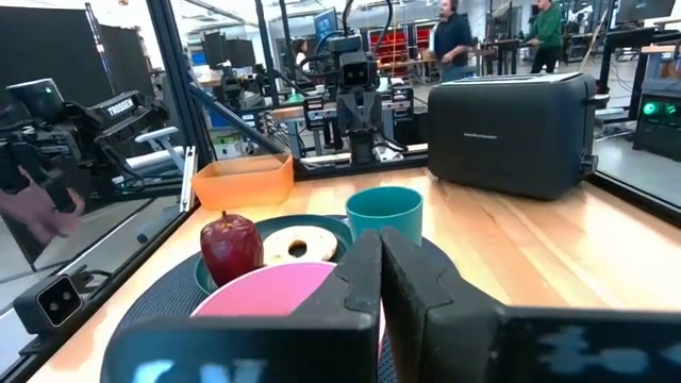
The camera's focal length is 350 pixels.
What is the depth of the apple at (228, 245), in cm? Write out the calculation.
Actual span ≈ 6.4 cm
Opposite edges: (204, 257), (258, 231)
Span in pixels = √((258 − 204)² + (257 − 231)²) = 60 px
Distance = focal length × actual span / span in pixels = 350 × 6.4 / 60 = 37.3 cm
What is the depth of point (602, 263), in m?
0.373
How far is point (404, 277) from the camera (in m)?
0.074
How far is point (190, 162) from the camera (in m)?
0.740
